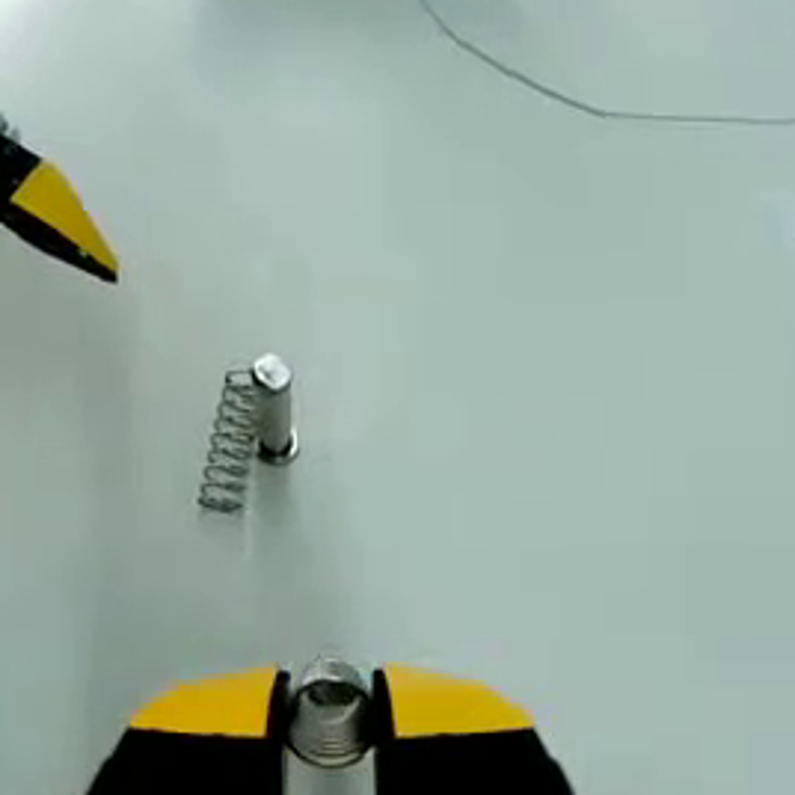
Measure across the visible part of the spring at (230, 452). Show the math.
Physical size ≈ 5.5 cm
Edges: (219, 512), (247, 369)
Size in pixels = √((247 - 219)² + (512 - 369)²) = 146 px
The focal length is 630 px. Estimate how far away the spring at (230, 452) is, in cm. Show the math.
Depth = focal length · physical size / size in pixels = 630 · 5.5 / 146 = 23.7 cm
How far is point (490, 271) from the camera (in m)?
0.27
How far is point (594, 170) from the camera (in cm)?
30.3
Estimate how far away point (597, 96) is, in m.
0.34
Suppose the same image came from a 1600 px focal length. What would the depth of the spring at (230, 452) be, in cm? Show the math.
Depth = focal length · physical size / size in pixels = 1600 · 5.5 / 146 = 60.3 cm
